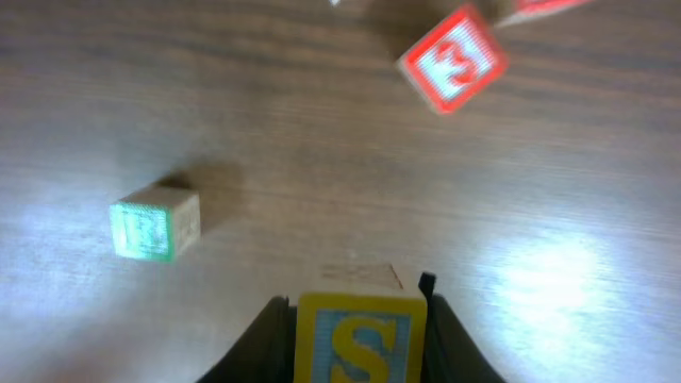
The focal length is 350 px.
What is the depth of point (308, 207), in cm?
19.7
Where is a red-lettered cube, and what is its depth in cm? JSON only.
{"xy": [452, 63], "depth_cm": 13.9}
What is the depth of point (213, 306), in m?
0.226
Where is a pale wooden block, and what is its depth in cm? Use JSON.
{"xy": [154, 216], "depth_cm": 17.3}
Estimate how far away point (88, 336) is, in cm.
24.4
